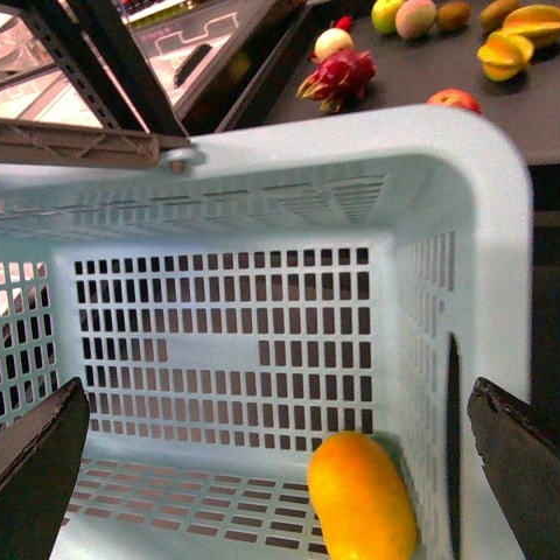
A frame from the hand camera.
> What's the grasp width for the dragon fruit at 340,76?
116 mm
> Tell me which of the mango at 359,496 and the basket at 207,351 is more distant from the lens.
The basket
